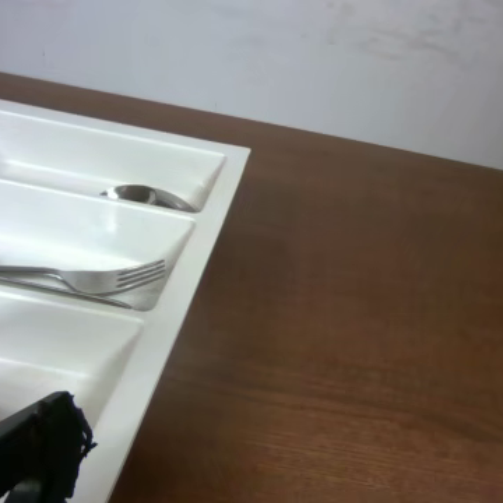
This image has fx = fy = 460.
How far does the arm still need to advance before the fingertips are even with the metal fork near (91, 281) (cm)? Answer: It's 20.7 centimetres.
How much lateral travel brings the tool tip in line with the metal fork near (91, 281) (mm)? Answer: Around 146 millimetres to the left.
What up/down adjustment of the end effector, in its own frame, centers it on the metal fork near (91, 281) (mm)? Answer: It's 81 millimetres down in the gripper's frame.
